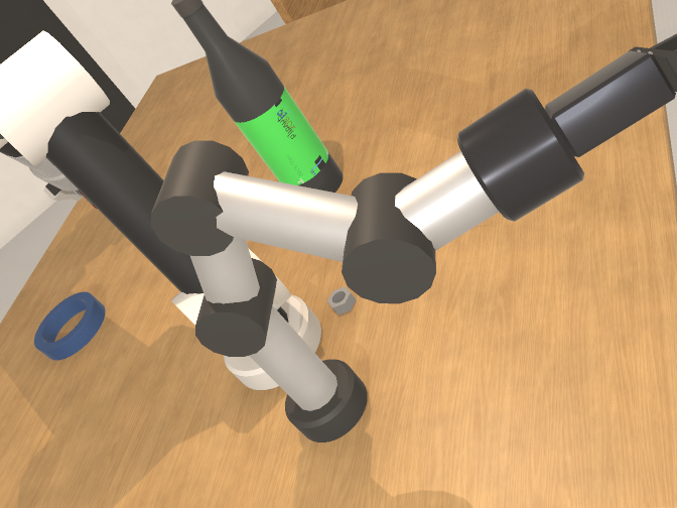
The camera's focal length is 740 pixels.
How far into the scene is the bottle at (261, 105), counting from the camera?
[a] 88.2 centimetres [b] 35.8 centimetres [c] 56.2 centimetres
a
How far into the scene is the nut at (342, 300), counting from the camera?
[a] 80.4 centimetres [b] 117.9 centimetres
a
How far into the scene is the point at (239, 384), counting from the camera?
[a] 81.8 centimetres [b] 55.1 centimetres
a
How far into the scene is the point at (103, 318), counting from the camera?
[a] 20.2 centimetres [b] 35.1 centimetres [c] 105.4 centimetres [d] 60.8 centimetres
c
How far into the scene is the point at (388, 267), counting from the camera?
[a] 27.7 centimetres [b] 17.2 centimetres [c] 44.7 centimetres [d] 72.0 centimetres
c
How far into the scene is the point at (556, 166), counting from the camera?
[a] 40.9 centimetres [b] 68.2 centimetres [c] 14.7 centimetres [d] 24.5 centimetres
a
